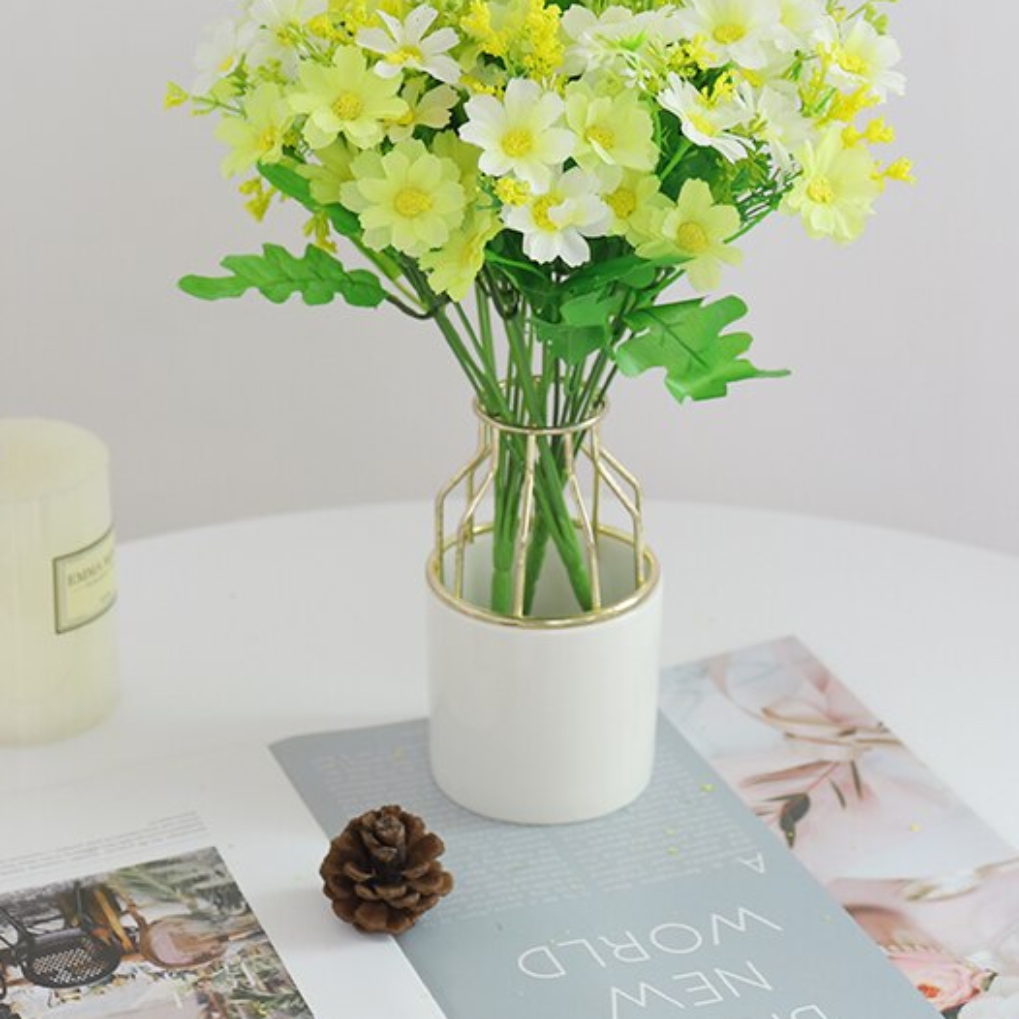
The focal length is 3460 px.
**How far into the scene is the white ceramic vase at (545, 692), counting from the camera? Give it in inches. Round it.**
roughly 45 inches

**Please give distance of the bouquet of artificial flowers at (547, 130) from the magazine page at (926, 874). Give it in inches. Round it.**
roughly 11 inches

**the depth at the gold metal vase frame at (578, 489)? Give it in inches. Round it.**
roughly 45 inches

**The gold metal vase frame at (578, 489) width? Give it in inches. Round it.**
roughly 3 inches

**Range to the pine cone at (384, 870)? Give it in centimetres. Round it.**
roughly 109 centimetres

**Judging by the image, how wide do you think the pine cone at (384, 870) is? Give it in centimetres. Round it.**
roughly 4 centimetres

